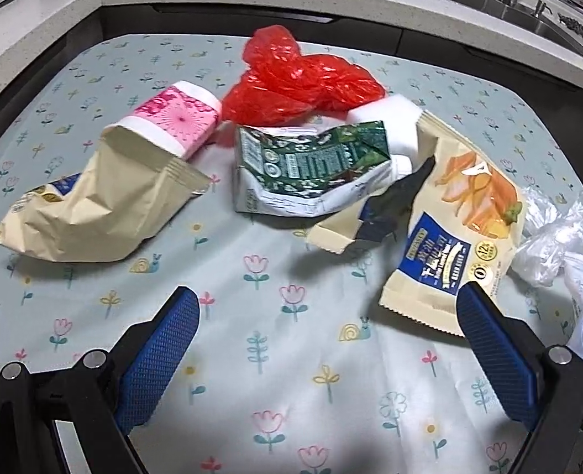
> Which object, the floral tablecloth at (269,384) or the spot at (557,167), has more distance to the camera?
The spot at (557,167).
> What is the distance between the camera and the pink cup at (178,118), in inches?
9.0 inches.
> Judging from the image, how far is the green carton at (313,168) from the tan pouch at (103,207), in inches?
5.7 inches.
